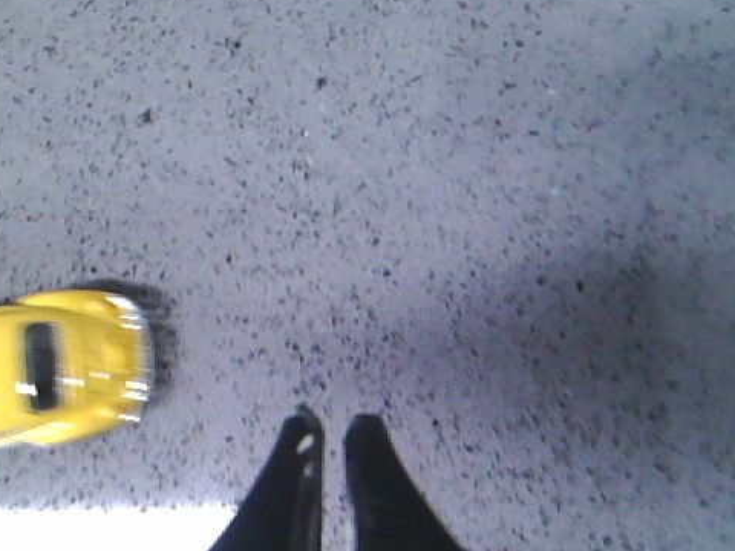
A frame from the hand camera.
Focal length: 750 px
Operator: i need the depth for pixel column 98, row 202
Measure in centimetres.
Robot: 24.8 centimetres
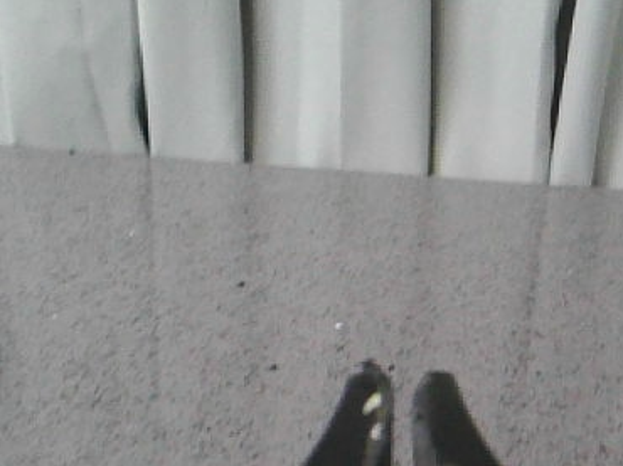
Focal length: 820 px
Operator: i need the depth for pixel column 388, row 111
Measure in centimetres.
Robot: 66.2 centimetres
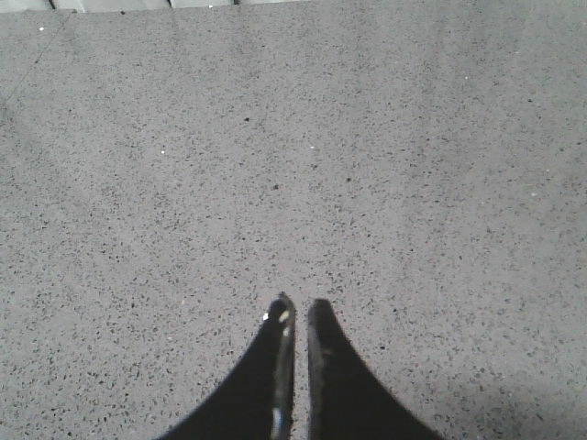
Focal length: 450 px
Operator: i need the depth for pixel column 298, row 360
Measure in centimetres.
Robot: 9.3 centimetres
